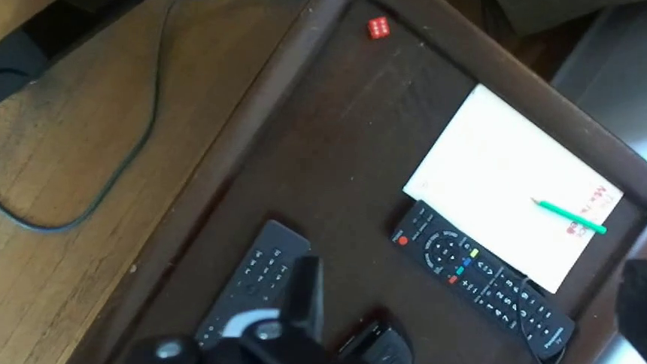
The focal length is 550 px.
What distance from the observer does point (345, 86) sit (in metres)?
0.51

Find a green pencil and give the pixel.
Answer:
(570, 216)

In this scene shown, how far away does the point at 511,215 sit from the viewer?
0.53m

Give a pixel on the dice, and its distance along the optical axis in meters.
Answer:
[378,27], 0.498 meters

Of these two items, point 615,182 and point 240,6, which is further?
point 240,6

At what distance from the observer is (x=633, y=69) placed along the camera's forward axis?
918 mm

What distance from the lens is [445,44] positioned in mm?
503

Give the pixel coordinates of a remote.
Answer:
(484, 280)

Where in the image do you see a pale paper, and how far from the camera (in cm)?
(481, 159), 52.4 cm

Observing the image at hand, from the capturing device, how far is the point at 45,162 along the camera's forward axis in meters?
1.15

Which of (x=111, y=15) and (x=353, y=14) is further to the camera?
(x=111, y=15)

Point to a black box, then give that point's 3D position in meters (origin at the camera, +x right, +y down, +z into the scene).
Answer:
(394,352), at (0.067, 0.160, 0.506)

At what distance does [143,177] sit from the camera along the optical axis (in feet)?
3.84

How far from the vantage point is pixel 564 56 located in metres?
1.22

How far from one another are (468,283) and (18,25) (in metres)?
1.01

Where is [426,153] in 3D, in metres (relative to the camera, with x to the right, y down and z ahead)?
(0.099, -0.028, 0.524)

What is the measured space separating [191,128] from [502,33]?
69.5cm

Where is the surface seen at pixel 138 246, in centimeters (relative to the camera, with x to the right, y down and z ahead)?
(-38.8, 13.8, 119.4)

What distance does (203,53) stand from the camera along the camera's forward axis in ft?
3.75

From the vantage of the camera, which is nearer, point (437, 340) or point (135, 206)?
point (437, 340)

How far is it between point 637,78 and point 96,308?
114.2 cm

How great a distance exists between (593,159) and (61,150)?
100.6 centimetres
